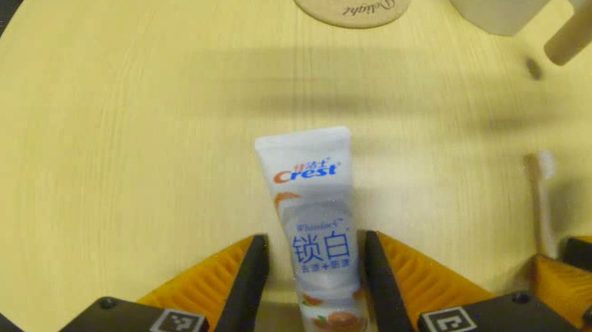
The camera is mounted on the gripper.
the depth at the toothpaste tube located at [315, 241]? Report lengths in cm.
Looks like 12.9 cm.
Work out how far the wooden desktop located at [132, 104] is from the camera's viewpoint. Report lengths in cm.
16.3 cm, roughly.
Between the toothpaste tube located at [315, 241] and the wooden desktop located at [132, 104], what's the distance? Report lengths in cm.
~14.2 cm
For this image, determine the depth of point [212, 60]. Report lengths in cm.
Maybe 16.3 cm.
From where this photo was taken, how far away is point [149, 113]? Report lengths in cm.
Approximately 16.1 cm.
